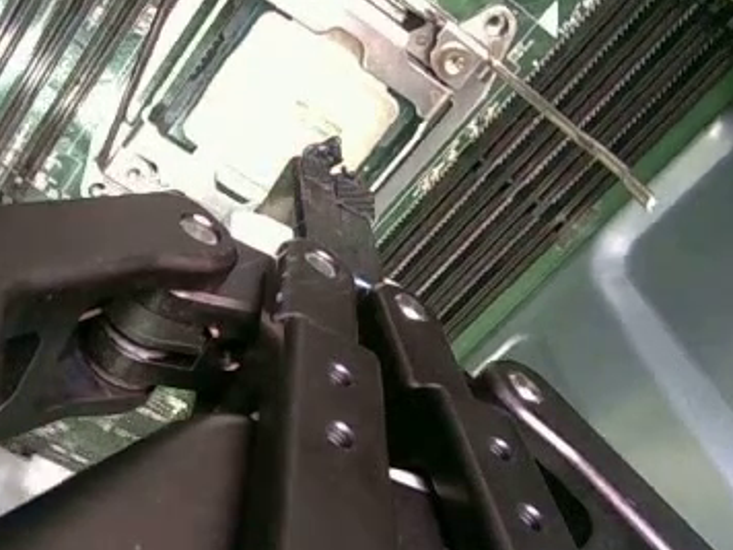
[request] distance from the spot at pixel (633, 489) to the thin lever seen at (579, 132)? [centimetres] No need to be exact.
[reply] 12 cm.
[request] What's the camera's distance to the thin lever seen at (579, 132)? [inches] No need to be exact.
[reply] 8 in.
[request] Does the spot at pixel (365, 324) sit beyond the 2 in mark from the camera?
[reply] Yes.
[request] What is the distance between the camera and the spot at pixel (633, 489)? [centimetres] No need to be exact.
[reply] 11 cm.
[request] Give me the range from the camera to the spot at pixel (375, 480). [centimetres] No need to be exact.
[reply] 8 cm.
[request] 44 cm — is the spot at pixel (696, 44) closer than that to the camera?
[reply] Yes.
